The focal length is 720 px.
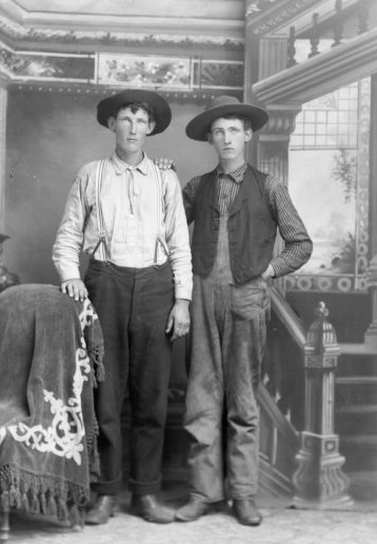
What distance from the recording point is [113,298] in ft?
11.0

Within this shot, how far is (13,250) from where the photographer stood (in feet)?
13.3

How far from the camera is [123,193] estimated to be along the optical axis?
11.3ft

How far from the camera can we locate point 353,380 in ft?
12.8

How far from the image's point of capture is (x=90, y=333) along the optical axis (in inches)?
129

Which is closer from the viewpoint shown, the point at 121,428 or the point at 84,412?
the point at 84,412

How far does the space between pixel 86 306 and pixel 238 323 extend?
29.1 inches

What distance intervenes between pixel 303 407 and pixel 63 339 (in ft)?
4.69

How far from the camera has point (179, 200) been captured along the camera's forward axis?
139 inches

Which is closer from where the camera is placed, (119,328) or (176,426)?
(119,328)

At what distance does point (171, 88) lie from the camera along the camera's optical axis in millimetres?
4064

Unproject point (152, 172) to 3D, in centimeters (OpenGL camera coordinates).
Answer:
(-18, 49, -352)

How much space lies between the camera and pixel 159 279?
3.42m

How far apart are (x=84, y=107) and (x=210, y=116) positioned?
88 cm

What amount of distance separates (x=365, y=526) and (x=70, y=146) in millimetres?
2525

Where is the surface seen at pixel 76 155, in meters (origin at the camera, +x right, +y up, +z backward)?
(-0.63, 0.65, -4.06)

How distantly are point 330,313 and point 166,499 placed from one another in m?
1.33

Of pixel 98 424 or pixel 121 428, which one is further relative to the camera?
pixel 121 428

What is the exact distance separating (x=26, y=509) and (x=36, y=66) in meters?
2.37

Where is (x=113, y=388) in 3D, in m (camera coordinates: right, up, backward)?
(-0.35, -0.55, -3.39)

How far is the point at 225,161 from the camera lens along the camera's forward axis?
3.59 meters
